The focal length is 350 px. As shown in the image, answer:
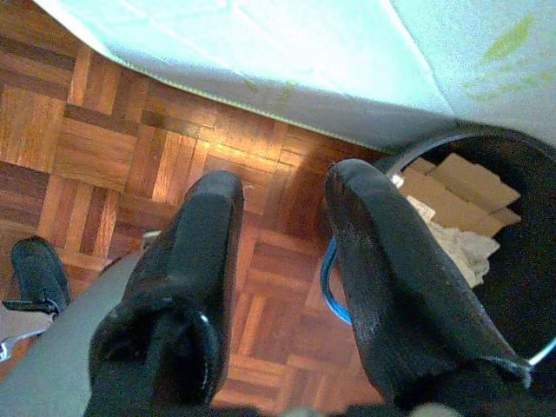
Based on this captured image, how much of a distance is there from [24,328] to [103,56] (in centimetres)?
46.4

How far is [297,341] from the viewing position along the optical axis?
0.734 meters

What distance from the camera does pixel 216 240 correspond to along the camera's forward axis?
0.066 meters

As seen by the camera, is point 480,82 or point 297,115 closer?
point 480,82

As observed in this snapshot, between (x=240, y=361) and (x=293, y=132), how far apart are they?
1.572 feet

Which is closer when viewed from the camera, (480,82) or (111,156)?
(480,82)

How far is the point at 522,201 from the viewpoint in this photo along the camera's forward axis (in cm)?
43.9

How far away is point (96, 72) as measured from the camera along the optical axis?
0.625 meters

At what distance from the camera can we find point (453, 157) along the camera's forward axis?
44.8 cm

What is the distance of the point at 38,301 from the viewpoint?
0.613 metres

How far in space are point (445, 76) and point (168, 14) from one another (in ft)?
0.732

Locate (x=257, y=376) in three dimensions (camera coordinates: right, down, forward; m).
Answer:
(-0.044, 0.362, 0.740)

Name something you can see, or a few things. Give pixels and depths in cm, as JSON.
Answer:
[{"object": "black bin", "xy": [486, 235], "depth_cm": 48.2}]

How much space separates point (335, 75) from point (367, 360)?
29.2 centimetres

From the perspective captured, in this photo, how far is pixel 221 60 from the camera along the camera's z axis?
0.367 m

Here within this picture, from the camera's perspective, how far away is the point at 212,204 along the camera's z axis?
0.237 feet

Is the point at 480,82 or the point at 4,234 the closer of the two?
the point at 480,82

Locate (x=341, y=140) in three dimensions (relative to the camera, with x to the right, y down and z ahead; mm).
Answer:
(121, -123, 672)
